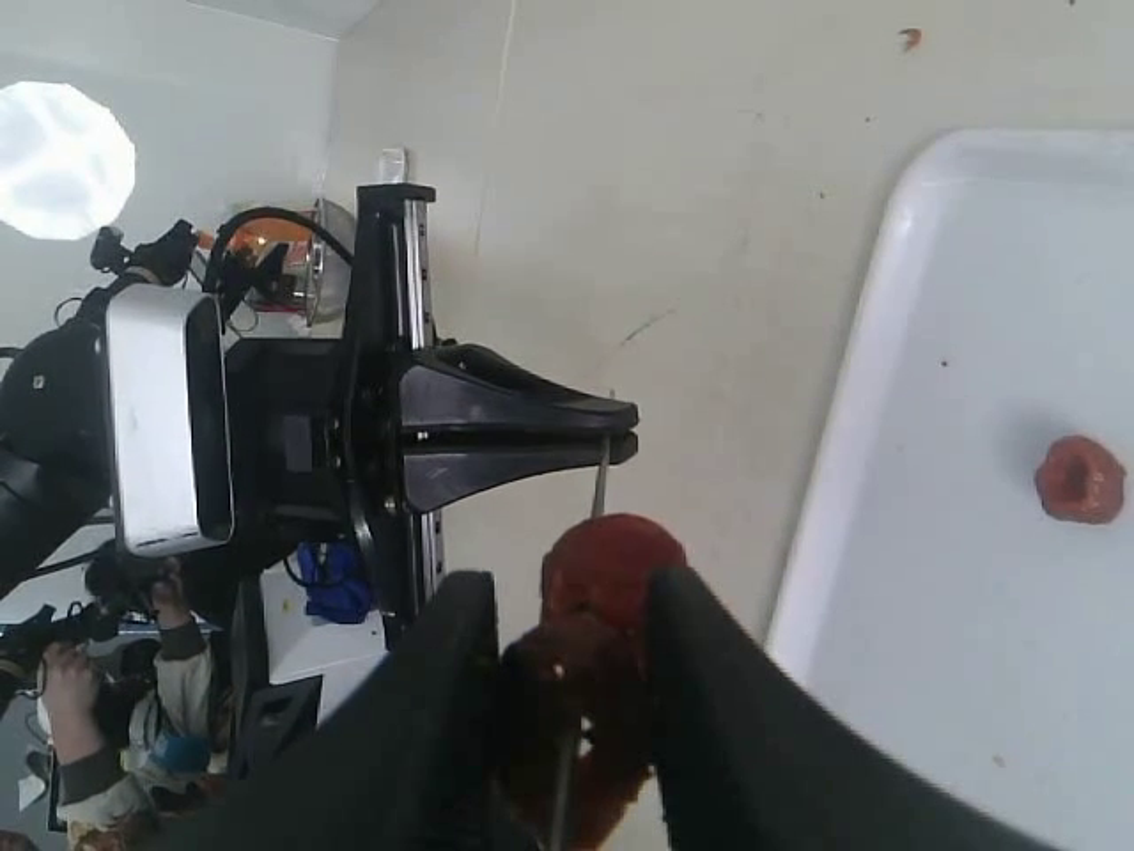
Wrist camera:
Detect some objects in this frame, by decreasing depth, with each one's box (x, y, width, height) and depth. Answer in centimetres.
1. white tray: [769, 131, 365, 718]; 28.0 cm
2. red meat piece: [1035, 436, 90, 89]; 23.9 cm
3. red meat piece: [542, 514, 145, 122]; 13.1 cm
4. red meat piece: [498, 613, 152, 238]; 10.9 cm

